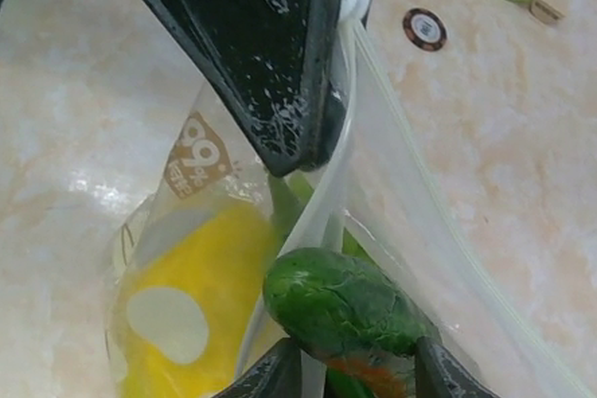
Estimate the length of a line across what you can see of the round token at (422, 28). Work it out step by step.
Physical span ≈ 3.9 cm
Edges: (407, 13), (441, 47)
Apparent span = √((441 - 407)² + (47 - 13)²) = 48 px
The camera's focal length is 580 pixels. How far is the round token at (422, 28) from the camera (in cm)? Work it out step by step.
Depth = focal length × physical span / apparent span = 580 × 3.9 / 48 = 47.1 cm
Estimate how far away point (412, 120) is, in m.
0.441
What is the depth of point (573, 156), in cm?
50.8
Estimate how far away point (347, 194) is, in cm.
15.4
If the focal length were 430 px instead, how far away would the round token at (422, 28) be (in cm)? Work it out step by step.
Depth = focal length × physical span / apparent span = 430 × 3.9 / 48 = 34.9 cm
